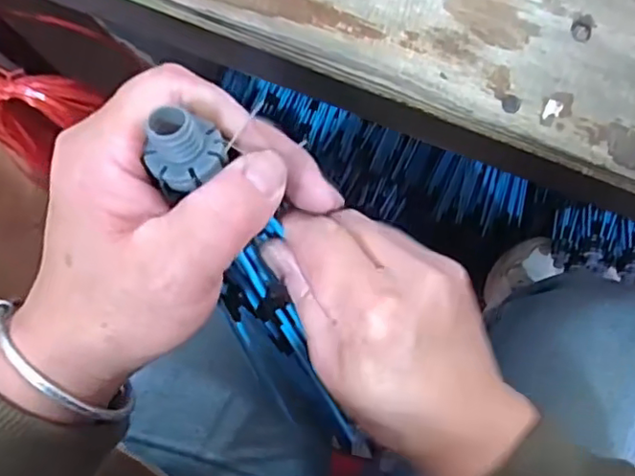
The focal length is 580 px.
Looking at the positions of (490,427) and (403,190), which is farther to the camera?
(403,190)

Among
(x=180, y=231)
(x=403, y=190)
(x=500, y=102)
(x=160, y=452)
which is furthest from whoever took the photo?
(x=403, y=190)

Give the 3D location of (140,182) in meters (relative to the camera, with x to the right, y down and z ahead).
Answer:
(-0.053, -0.016, 0.199)

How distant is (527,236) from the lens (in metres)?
0.856

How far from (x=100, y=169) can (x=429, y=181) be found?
2.340 feet

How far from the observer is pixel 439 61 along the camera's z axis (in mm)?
270

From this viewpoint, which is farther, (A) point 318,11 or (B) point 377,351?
(A) point 318,11

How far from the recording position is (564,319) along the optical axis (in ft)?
1.280

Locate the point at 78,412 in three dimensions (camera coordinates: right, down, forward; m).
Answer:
(-0.084, 0.064, 0.222)

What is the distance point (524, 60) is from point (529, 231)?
63.5 cm

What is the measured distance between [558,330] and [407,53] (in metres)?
0.228

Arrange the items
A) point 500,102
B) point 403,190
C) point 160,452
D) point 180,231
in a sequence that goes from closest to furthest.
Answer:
point 180,231 < point 500,102 < point 160,452 < point 403,190

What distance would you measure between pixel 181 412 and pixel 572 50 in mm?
304

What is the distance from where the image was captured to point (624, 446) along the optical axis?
0.352 metres

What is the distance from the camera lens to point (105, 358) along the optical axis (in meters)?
0.211

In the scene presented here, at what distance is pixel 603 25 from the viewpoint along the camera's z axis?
0.893 ft

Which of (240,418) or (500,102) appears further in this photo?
(240,418)

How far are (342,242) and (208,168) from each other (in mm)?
52

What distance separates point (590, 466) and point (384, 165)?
60.3cm

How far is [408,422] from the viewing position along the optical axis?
207mm

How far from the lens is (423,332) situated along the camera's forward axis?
200 millimetres

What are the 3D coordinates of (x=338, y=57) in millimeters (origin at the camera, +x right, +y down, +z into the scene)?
(12, -79, 274)

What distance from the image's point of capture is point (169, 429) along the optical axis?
37.3 centimetres
